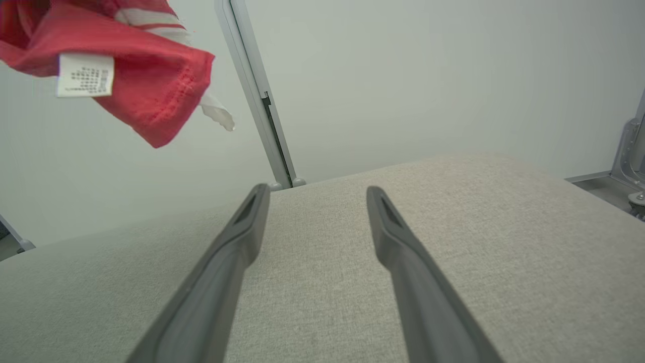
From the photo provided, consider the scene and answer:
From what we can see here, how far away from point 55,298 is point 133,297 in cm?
13.8

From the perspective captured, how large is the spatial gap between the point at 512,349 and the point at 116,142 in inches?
34.96

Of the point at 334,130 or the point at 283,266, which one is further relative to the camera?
the point at 334,130

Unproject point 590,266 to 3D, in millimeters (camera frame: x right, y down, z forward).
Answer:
(220, 72, 188)

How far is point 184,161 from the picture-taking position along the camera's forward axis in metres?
0.698

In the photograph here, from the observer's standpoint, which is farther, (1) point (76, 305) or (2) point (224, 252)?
(1) point (76, 305)

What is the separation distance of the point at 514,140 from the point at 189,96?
0.823 meters

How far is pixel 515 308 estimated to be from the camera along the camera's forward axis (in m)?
0.175

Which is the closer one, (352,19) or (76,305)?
(76,305)

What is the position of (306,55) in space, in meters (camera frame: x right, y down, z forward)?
(-0.035, -0.291, 0.578)

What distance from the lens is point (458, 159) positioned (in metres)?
0.398

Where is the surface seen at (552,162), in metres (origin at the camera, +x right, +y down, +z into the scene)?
(0.694, -0.047, 0.710)

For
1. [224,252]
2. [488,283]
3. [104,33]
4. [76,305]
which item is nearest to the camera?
[224,252]

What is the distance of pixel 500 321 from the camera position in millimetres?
170

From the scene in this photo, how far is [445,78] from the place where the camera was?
1.983ft

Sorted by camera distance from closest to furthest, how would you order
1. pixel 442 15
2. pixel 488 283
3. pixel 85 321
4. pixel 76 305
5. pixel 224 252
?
pixel 224 252, pixel 488 283, pixel 85 321, pixel 76 305, pixel 442 15

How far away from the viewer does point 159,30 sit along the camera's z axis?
0.481 ft

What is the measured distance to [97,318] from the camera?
0.248 meters

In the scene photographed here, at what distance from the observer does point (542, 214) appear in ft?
0.817

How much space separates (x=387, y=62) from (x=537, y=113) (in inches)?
17.41

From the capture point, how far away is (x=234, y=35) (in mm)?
562

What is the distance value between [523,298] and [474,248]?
2.23 inches

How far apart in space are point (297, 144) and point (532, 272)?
1.866 feet
